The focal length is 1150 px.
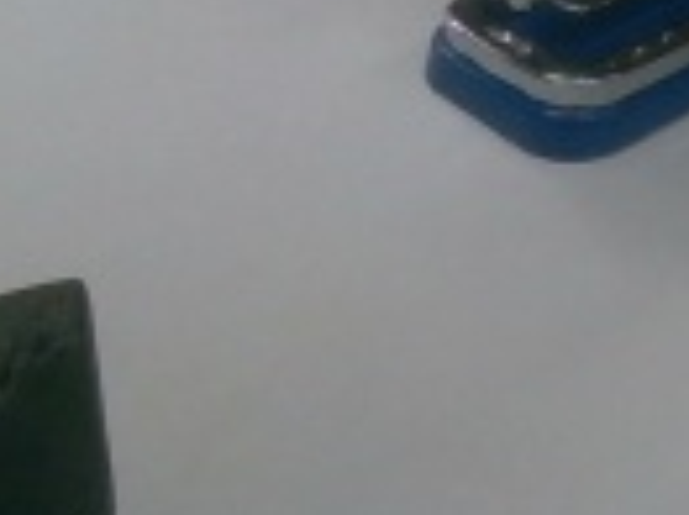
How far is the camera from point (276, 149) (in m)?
0.251

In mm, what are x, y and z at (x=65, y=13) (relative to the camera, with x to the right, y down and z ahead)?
(-71, -64, 309)

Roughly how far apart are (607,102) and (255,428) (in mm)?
101

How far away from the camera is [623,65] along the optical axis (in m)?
0.234

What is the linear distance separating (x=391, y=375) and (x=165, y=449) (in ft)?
0.127

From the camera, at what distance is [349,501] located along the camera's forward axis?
17.7 cm

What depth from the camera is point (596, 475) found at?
0.572 ft

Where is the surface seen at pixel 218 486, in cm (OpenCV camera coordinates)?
(-1.9, 3.6, 18.2)

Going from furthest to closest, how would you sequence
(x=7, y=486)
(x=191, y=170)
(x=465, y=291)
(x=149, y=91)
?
(x=149, y=91)
(x=191, y=170)
(x=465, y=291)
(x=7, y=486)

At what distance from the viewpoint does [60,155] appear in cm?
25.8

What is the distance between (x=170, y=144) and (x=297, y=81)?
0.115 ft

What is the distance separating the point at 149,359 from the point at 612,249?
3.43 inches

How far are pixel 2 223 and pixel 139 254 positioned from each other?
3.2cm

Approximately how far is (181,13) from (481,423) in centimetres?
16.2

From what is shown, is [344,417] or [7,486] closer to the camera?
[7,486]

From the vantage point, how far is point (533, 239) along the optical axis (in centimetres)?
21.9

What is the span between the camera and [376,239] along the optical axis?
0.736 ft

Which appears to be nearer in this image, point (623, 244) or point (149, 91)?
point (623, 244)

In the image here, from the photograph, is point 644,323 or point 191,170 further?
point 191,170

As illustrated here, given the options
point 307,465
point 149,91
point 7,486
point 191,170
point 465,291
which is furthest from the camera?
point 149,91

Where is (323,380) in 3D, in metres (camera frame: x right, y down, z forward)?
(-0.003, 0.021, 0.197)

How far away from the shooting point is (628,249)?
214mm

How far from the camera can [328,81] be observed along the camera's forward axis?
271 millimetres
